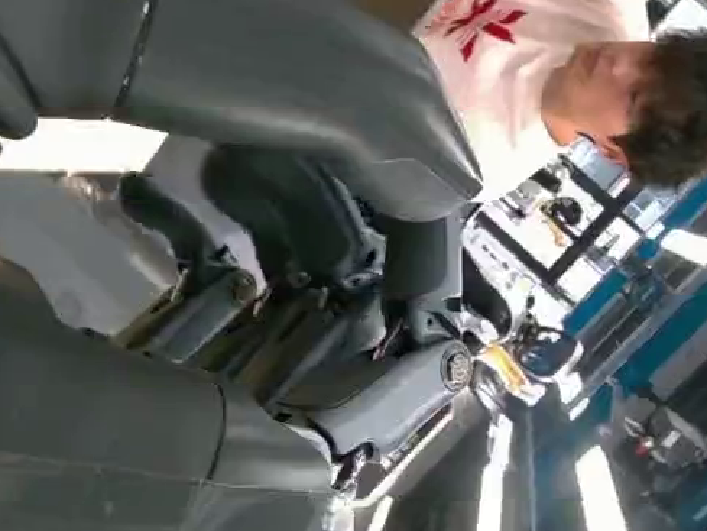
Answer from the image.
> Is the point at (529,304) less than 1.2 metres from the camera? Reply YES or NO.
NO.
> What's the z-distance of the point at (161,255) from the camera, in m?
2.20 metres.
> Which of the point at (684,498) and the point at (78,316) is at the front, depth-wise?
The point at (78,316).
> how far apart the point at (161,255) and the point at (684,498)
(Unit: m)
2.02 metres.
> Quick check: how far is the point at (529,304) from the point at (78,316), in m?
1.49 metres.
